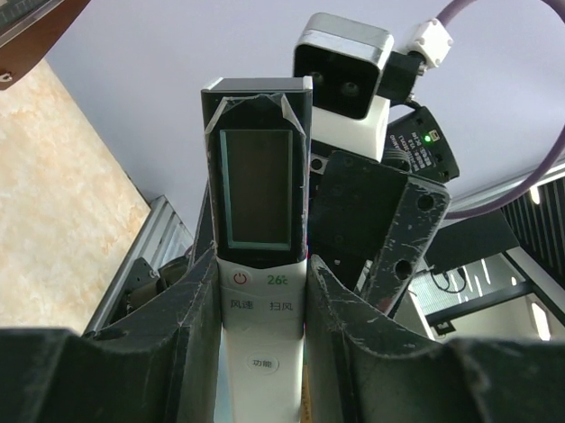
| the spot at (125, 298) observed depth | 21.7in. |
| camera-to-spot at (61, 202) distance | 20.6in. |
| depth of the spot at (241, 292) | 4.9in. |
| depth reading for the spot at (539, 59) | 28.8in. |
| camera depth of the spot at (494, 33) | 27.8in. |
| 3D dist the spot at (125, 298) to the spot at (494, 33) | 30.0in. |
